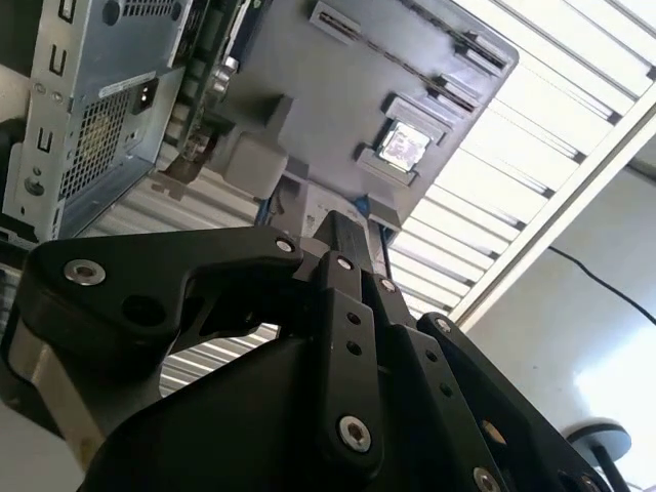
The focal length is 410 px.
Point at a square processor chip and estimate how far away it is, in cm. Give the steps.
Location: (404, 146)
Edges: (386, 137), (422, 157)
Span in pixels = √((422 - 386)² + (157 - 137)²) = 41 px
True span ≈ 3.5 cm
Distance from the camera = focal length × true span / span in pixels = 410 × 3.5 / 41 = 35.0 cm
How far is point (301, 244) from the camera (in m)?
0.129
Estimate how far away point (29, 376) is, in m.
0.072
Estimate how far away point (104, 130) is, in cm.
26.1
